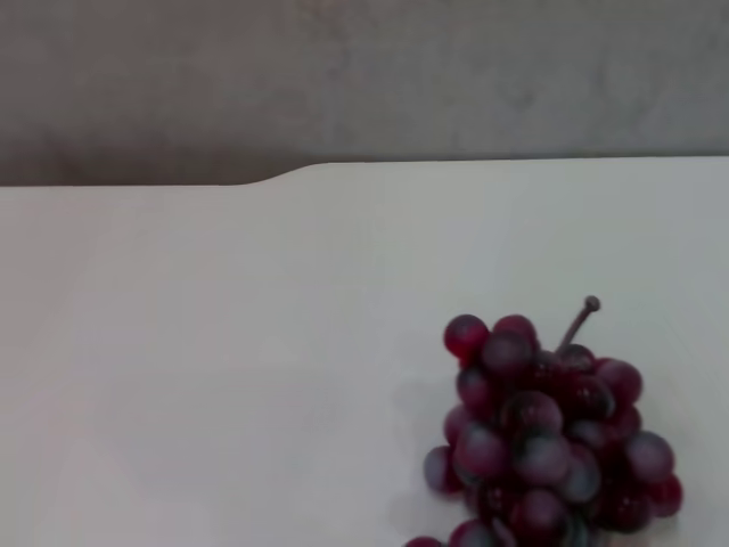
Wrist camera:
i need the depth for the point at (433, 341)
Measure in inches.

around 13.5 inches

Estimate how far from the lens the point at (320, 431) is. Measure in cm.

around 30.9 centimetres

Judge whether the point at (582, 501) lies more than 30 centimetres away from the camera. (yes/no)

no

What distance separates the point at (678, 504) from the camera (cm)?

around 25.1 centimetres

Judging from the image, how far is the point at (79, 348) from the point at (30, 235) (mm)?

around 110 millimetres

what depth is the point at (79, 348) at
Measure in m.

around 0.354 metres

